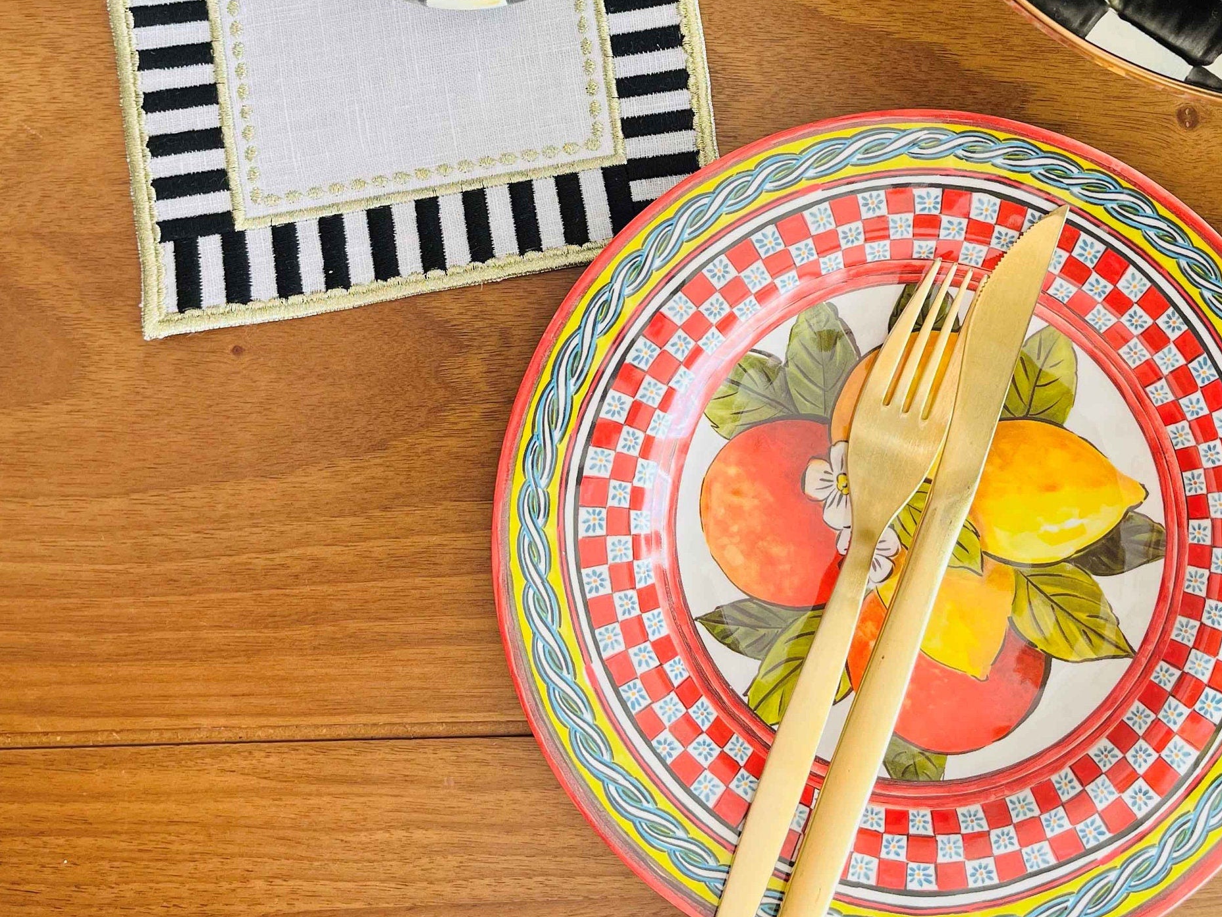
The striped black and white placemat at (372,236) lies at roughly 45.2 cm from the camera.
